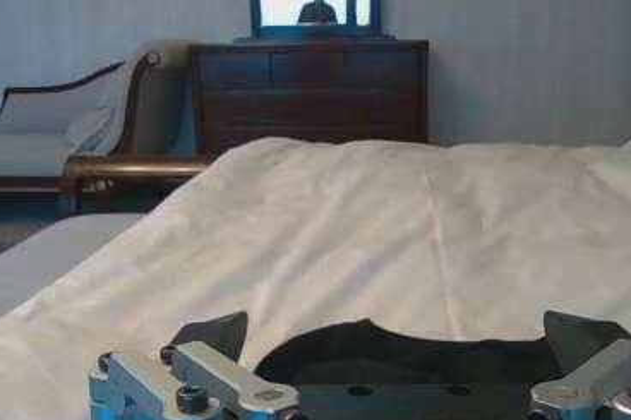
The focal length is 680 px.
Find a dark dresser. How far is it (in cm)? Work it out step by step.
Location: (312, 90)
Edge pixels: (194, 100), (425, 86)
Size in pixels = sqrt((425 - 194)**2 + (100 - 86)**2) = 231 px
Real size ~ 112.5 cm
Depth = focal length * real size / size in pixels = 680 * 112.5 / 231 = 331.2 cm
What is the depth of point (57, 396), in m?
0.535
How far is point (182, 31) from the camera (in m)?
3.718
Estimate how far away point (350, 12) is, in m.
3.641
